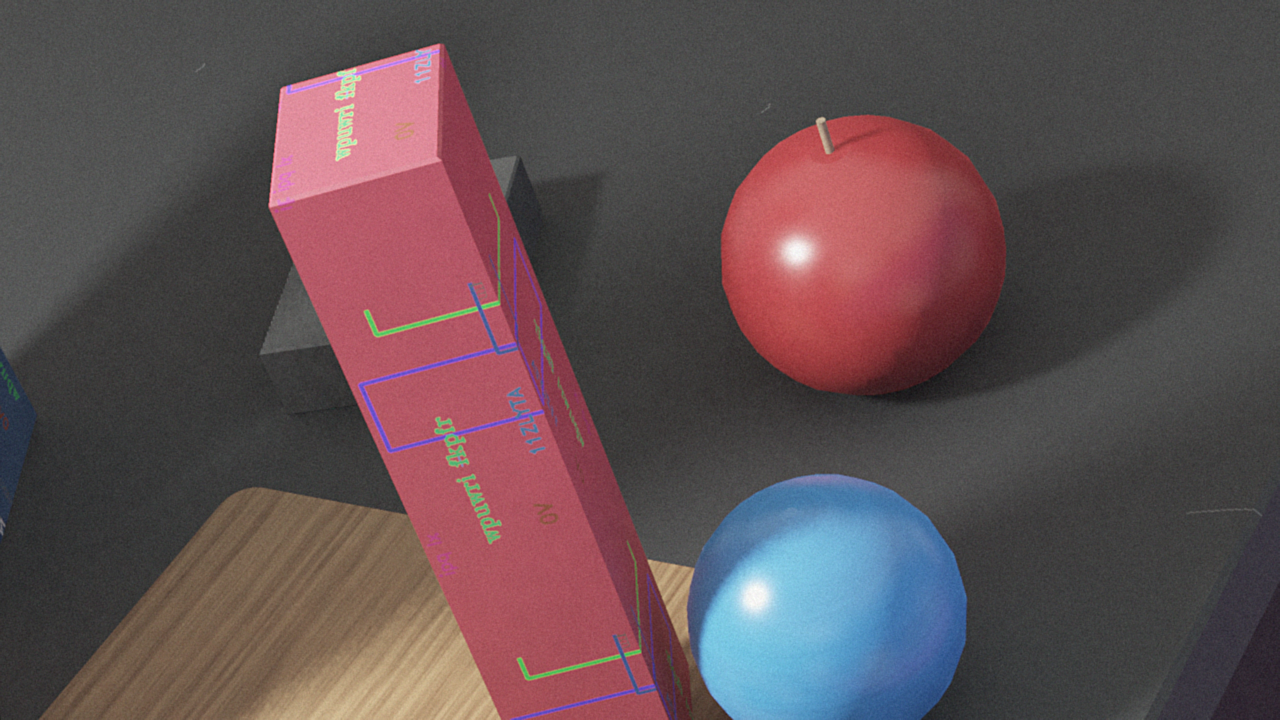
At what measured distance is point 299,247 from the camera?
0.647 meters

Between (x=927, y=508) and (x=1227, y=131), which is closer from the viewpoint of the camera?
(x=927, y=508)

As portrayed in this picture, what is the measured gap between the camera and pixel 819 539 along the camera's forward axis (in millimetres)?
709

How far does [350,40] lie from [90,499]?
237 millimetres

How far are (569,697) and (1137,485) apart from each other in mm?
165

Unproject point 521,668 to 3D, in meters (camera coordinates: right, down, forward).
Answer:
(-0.028, 0.072, 0.721)

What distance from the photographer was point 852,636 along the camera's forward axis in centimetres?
70.3

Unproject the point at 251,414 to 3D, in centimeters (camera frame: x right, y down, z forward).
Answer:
(-11.7, 1.6, 93.1)

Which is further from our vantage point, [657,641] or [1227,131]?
[1227,131]

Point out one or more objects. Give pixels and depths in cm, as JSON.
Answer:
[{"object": "ball", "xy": [826, 605], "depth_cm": 70.3}]

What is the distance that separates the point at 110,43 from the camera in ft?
3.740

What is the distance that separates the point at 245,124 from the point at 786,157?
297 millimetres

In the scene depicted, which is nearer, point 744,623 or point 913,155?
point 744,623

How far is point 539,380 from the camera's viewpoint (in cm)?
68.1

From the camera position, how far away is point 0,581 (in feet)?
2.961

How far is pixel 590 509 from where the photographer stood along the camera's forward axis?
0.702m

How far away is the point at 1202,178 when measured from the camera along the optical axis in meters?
0.884

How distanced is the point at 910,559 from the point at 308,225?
6.54 inches
